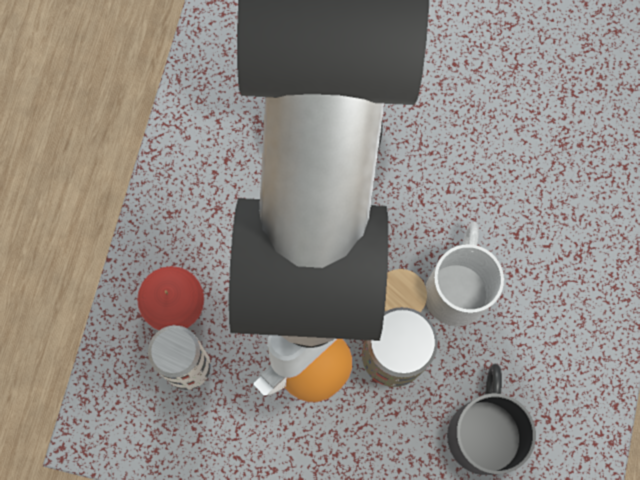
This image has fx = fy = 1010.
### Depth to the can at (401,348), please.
The distance from the camera to the can at (401,348) is 105.8 centimeters.

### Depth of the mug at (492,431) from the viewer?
Along the camera's viewing axis, the mug at (492,431) is 114.4 centimeters out.

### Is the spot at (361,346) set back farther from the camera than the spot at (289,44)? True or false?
true

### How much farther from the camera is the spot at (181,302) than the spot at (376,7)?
With the spot at (376,7) set to zero depth, the spot at (181,302) sits at 49.1 centimeters.

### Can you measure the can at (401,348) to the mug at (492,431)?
The Euclidean distance from the can at (401,348) to the mug at (492,431) measures 17.3 centimeters.

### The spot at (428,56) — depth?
The camera sees the spot at (428,56) at a depth of 125.8 centimeters.

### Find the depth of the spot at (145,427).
The z-distance from the camera to the spot at (145,427) is 114.2 centimeters.

